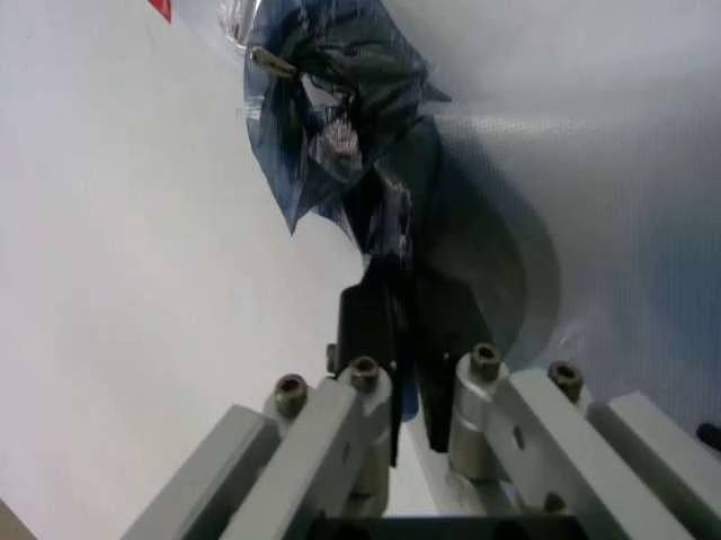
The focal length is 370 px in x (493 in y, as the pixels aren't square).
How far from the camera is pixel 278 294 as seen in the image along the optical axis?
182 mm

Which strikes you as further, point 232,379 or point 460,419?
point 232,379

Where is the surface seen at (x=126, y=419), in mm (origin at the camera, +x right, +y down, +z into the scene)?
(-193, 91, 303)

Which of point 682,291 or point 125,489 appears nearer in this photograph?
point 682,291

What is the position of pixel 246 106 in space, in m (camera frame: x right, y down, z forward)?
(-0.037, -0.041, 0.120)

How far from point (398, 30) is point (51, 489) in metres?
0.589

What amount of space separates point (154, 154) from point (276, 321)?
8.9 centimetres

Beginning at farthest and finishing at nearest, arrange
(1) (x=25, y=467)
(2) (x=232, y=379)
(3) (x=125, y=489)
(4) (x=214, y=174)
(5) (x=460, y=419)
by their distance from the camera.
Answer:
1. (1) (x=25, y=467)
2. (3) (x=125, y=489)
3. (2) (x=232, y=379)
4. (4) (x=214, y=174)
5. (5) (x=460, y=419)

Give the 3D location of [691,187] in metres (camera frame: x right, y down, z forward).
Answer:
(0.089, -0.017, 0.096)

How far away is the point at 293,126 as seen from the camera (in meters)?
0.119

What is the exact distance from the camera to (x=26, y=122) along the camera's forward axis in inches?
8.56

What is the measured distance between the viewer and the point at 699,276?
0.097 meters

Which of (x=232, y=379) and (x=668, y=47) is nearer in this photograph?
(x=668, y=47)

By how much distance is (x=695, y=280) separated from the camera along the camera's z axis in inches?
3.85

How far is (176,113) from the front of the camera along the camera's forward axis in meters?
0.169

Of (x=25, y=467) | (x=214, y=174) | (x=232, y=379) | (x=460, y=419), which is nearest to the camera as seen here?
(x=460, y=419)

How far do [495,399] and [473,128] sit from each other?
66 millimetres

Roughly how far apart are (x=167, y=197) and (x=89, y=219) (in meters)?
0.076

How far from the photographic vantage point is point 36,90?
0.668 ft

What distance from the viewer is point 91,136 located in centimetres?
19.9

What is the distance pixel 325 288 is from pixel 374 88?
0.259 ft

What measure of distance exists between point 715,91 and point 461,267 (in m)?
0.074

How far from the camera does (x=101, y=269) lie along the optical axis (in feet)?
0.788
